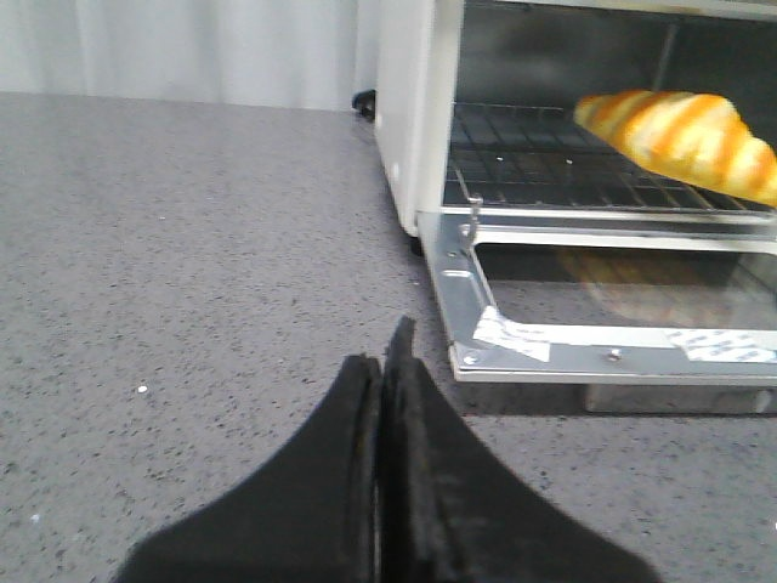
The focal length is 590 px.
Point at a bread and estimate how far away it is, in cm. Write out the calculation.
Location: (684, 136)
Opposite edges: (670, 176), (692, 94)
Apparent size = √((692 - 670)² + (176 - 94)²) = 85 px
True size ≈ 5.8 cm
Distance = focal length · true size / apparent size = 590 · 5.8 / 85 = 40.3 cm
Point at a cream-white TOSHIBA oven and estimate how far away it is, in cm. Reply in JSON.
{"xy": [595, 272], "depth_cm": 44.7}
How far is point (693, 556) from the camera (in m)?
0.247
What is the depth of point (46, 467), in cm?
26.1
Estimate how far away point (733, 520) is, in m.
0.265
